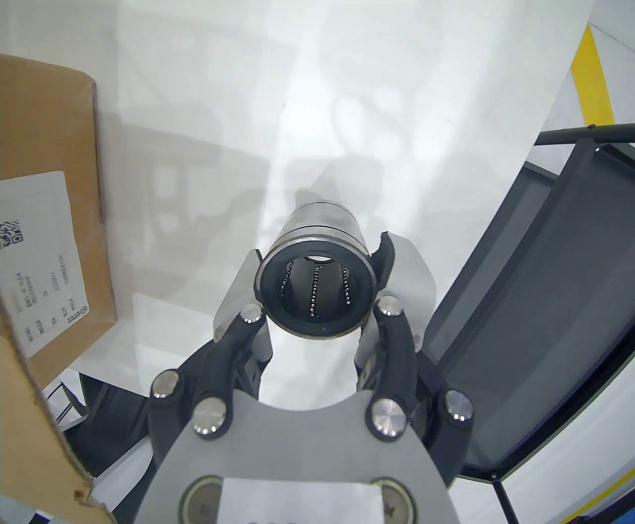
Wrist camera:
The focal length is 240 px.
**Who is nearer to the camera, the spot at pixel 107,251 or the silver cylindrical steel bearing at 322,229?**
the silver cylindrical steel bearing at 322,229

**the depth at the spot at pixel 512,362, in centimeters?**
46.0 cm

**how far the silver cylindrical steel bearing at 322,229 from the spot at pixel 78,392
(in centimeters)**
105.8 cm

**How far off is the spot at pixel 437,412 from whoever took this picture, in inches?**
2.6 in

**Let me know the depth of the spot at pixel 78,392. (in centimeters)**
70.3 cm

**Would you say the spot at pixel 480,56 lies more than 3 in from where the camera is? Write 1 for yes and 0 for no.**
1

